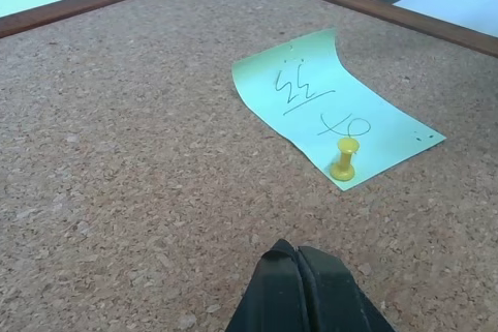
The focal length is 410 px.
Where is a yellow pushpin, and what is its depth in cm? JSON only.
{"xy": [342, 172], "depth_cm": 13.0}
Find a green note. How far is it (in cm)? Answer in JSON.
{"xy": [297, 86], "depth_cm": 16.7}
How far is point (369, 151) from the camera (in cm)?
14.0
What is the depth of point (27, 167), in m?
0.13
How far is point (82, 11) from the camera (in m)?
0.21
